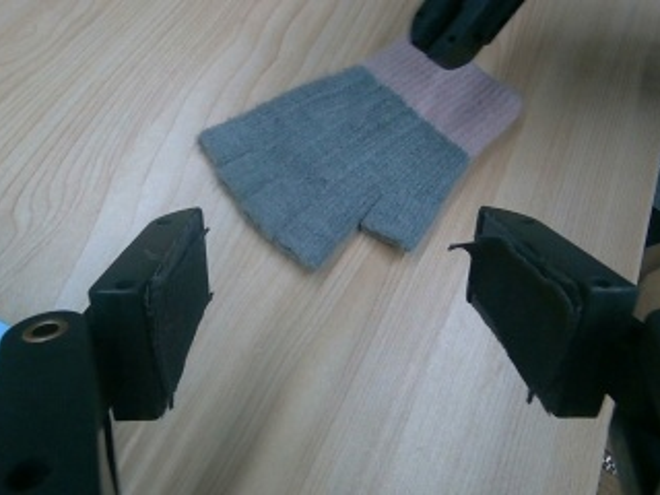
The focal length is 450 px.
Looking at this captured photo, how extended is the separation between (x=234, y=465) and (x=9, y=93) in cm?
21.7

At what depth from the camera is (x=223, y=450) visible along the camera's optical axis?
17.4 centimetres

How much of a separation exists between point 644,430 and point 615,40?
1.085ft

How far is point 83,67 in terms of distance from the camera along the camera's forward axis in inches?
9.37

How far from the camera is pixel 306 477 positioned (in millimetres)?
175

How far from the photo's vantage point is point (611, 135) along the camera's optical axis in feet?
0.899

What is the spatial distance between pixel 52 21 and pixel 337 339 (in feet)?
0.788

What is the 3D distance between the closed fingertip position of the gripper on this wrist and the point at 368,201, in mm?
119

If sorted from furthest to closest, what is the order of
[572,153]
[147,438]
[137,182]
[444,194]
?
1. [572,153]
2. [444,194]
3. [137,182]
4. [147,438]

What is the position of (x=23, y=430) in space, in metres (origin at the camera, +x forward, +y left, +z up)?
(0.051, 0.036, -0.022)

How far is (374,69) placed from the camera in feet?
0.875

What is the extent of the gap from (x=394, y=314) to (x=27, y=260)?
167mm

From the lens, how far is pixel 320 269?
0.211 m

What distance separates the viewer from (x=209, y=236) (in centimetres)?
21.0

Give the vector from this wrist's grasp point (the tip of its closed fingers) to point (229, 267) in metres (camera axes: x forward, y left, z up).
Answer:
(0.097, 0.046, -0.014)

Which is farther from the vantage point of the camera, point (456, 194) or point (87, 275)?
point (456, 194)

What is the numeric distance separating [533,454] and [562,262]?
14.8cm

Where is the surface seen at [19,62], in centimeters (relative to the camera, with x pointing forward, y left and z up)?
(23.3, 16.8, 10.0)

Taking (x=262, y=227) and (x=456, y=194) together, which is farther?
(x=456, y=194)

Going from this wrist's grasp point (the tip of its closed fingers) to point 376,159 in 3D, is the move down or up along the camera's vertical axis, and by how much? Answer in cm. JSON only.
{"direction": "up", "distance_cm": 4.1}

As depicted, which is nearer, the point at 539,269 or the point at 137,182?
the point at 539,269

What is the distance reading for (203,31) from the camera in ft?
0.855

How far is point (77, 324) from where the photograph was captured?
0.227 feet

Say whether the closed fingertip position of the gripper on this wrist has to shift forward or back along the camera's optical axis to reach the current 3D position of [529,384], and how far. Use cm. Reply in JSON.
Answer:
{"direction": "back", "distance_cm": 2.2}

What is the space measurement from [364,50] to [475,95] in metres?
0.072

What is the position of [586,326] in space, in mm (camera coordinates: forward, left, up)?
(73, -41, -13)

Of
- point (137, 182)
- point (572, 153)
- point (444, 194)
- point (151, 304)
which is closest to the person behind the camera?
point (151, 304)
